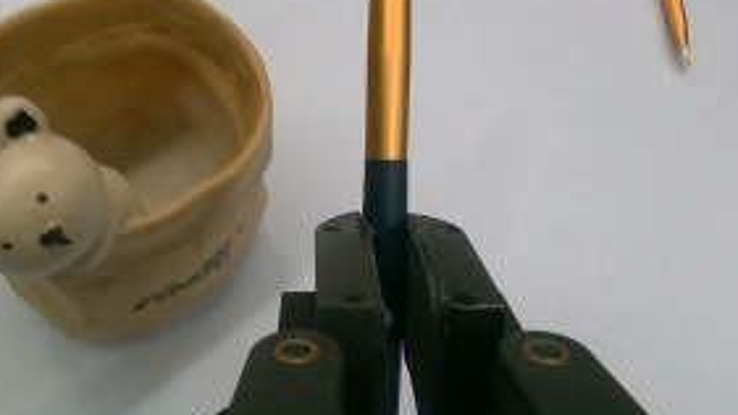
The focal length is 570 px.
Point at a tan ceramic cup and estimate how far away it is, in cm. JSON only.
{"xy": [137, 64], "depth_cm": 16.3}
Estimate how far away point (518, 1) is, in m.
0.26
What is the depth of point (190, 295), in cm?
17.8
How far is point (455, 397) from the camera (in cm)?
7.8
